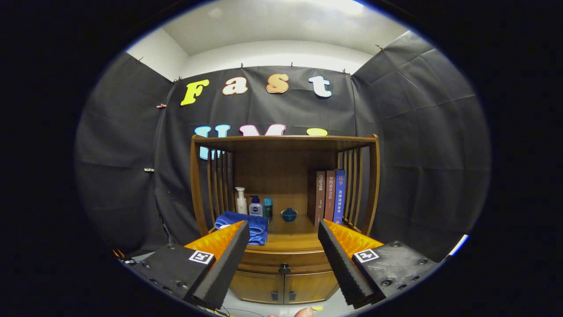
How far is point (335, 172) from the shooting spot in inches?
20.94

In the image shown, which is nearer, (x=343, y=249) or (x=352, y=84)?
(x=343, y=249)

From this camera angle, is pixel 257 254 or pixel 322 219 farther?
pixel 322 219

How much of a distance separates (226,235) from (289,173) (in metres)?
0.595

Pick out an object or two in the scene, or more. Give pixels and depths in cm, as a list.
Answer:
- countertop [292, 241]: 42.1 cm
- folded blue towel [257, 223]: 46.1 cm
- white pump bottle [240, 201]: 56.5 cm
- wooden cabinet [371, 185]: 36.8 cm
- teal bottle [268, 208]: 55.7 cm
- small blue lidded bowl [289, 215]: 58.1 cm

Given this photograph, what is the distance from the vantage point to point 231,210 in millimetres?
623

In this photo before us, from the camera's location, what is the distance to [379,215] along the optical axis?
82.7 cm

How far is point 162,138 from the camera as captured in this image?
3.037ft

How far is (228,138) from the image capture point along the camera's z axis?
0.359 m

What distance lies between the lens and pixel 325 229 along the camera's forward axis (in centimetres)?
12.1

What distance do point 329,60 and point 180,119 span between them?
168.0cm

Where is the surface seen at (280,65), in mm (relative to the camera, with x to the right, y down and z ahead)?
(-47, -1105, 1089)

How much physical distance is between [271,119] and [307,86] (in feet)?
1.630

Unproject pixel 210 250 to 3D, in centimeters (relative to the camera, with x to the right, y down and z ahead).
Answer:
(-5.5, 7.2, 7.7)

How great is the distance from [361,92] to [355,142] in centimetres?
107.0

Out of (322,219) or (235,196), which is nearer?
(322,219)

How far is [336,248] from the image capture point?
8.4 cm

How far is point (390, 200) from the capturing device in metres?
0.761
